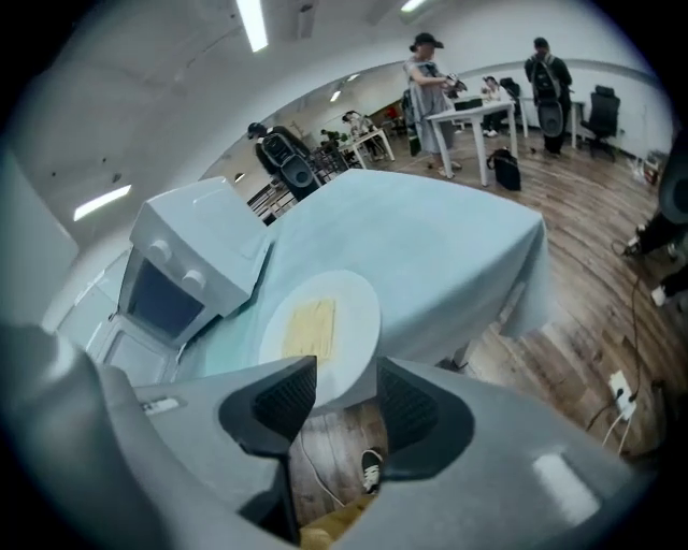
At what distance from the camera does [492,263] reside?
110 mm

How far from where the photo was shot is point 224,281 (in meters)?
0.247

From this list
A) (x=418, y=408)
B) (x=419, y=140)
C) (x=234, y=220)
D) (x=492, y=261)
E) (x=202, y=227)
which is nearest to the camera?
(x=418, y=408)

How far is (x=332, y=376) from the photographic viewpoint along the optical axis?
0.391 feet

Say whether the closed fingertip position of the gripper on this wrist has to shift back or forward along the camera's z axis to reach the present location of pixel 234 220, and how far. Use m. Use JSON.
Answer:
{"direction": "forward", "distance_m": 0.245}

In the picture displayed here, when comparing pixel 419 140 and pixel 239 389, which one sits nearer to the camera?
pixel 239 389

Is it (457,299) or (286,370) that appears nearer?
(286,370)

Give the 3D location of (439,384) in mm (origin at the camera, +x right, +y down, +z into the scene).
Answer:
(42, 49, 60)

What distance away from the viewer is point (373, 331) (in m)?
0.127

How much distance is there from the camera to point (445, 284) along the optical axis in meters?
0.123

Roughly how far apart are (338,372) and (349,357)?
0.61 inches

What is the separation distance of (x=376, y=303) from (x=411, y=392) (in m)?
0.082

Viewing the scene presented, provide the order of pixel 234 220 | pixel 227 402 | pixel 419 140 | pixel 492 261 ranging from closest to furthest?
pixel 227 402, pixel 492 261, pixel 234 220, pixel 419 140

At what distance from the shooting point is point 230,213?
13.70 inches

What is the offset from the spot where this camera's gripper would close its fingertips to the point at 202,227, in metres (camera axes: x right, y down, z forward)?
(-0.261, -0.147, 0.131)

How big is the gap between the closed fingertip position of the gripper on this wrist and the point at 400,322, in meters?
0.057

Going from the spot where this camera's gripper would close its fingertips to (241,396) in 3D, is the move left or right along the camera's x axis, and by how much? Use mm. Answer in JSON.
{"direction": "left", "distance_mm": 31}

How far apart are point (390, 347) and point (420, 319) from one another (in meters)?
0.034

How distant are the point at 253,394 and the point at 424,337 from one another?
0.132 m

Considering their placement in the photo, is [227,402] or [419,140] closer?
[227,402]

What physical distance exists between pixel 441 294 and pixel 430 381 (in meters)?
0.078

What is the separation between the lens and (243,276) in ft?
0.947

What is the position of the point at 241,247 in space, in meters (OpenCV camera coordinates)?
(-0.238, -0.067, 0.327)

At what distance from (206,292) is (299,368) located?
0.279 meters

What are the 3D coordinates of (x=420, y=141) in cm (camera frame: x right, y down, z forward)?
(87.9, -161.5, 149.7)

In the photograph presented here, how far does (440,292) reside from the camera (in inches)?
4.84

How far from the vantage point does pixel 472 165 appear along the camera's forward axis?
148.9 centimetres
